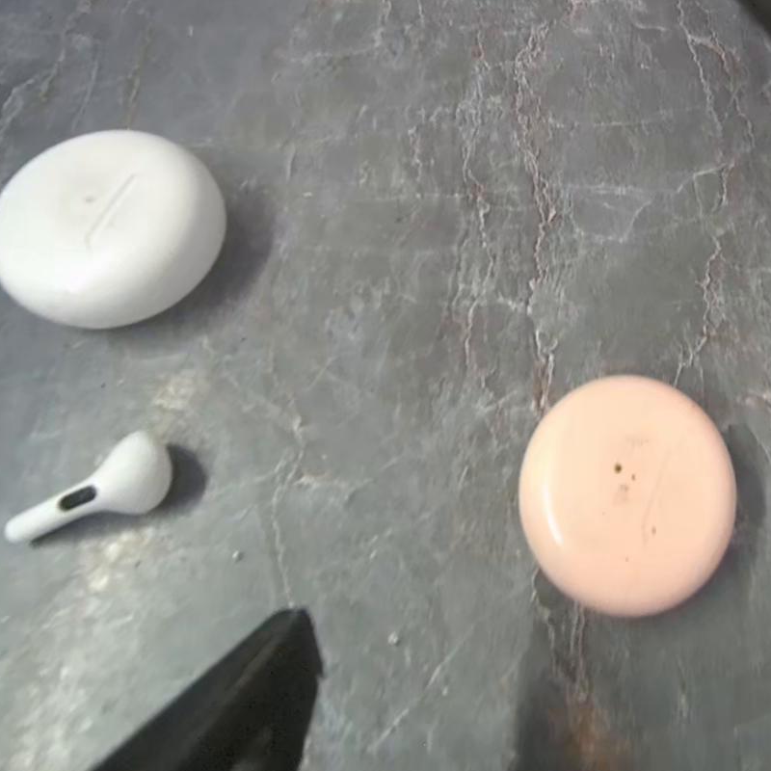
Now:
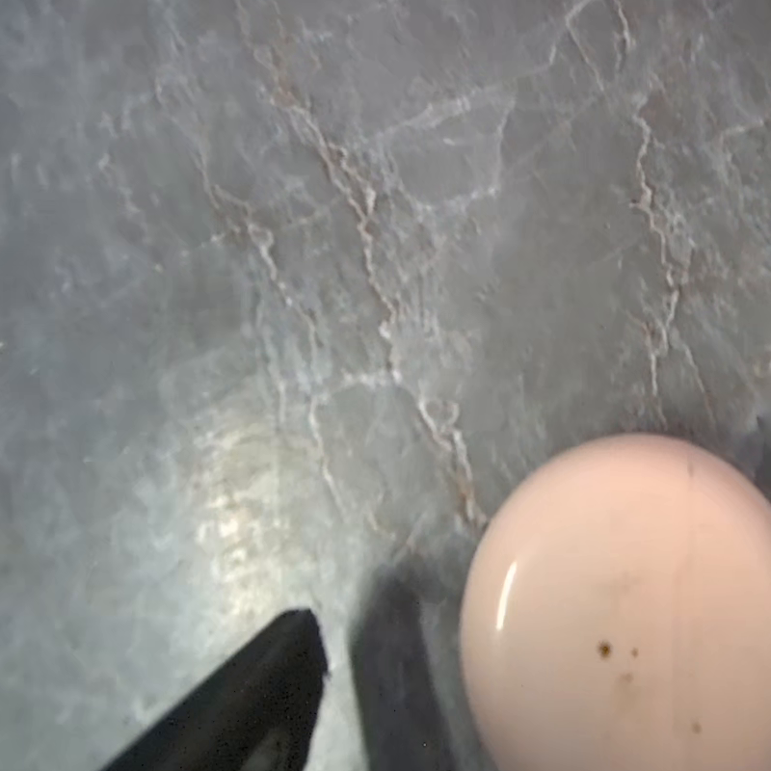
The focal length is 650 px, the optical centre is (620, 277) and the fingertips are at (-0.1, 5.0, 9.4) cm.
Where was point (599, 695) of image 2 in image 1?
[606, 490]
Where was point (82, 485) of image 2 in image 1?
[321, 286]
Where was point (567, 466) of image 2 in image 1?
[620, 379]
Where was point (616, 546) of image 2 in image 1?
[641, 421]
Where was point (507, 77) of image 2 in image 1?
[651, 189]
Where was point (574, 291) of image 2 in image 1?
[648, 311]
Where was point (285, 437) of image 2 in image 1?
[451, 313]
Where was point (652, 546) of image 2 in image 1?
[661, 429]
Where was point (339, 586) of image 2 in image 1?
[448, 407]
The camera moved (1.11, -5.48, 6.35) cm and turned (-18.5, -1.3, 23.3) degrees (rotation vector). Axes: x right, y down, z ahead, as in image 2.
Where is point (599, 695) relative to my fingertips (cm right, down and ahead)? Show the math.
Same point in image 1: (606, 490)
Lens distortion: small
With the camera's turn undone = (606, 490) rotated by (18.5, 1.3, -23.3) degrees = (661, 264)
Disparity in y = 264 − 695 = -431 px
Pixels from centre = 264 − 277 = -13 px
Depth = (focal length × move down − pixels from centre × move ahead) ÷ disparity = (650 × (-5.48) − (-13) × 6.35) ÷ (-431) = (-3562 − (-82.55)) ÷ (-431) = -3479.45 ÷ (-431) = 8.1 cm
Right of the camera ≈ -0.3 cm
Down from the camera ≈ 4.9 cm
From the fingertips = (right, down, depth) − fingertips = (-0.3, 4.9, 8.1) − (-0.1, 5.0, 9.4) = (-0.2, -0.1, -1.3) cm
Between the fingers? yes
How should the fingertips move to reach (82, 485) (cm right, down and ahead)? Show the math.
Same point in image 1: (321, 286)
Lens distortion: small
With the camera's turn undone = (321, 286) rotated by (18.5, 1.3, -23.3) degrees = (319, 196)
Disparity in y = 196 − 485 = -289 px
Pixels from centre = 196 − 277 = -81 px
Depth = (focal length × move down − pixels from centre × move ahead) ÷ disparity = (650 × (-5.48) − (-81) × 6.35) ÷ (-289) = (-3562 − (-514.35)) ÷ (-289) = -3047.65 ÷ (-289) = 10.5 cm
Right of the camera ≈ -8.7 cm
Down from the camera ≈ 3.2 cm
From the fingertips = (right, down, depth) − fingertips = (-8.7, 3.2, 10.5) − (-0.1, 5.0, 9.4) = (-8.6, -1.8, 1.1) cm
Between the fingers? no
